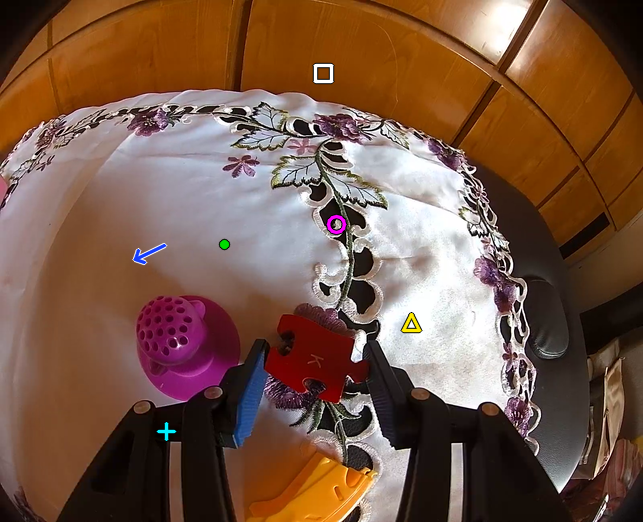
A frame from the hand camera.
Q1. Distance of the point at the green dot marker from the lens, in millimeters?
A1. 142

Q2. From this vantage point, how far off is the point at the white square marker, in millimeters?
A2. 256

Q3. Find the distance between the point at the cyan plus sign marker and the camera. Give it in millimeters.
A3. 61

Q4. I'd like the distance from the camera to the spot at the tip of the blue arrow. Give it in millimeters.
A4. 122

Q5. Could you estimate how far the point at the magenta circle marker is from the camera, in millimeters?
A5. 168

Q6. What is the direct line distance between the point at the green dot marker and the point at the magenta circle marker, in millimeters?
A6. 76

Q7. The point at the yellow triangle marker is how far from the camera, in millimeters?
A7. 148

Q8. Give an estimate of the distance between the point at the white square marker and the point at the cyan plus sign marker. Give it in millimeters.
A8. 398

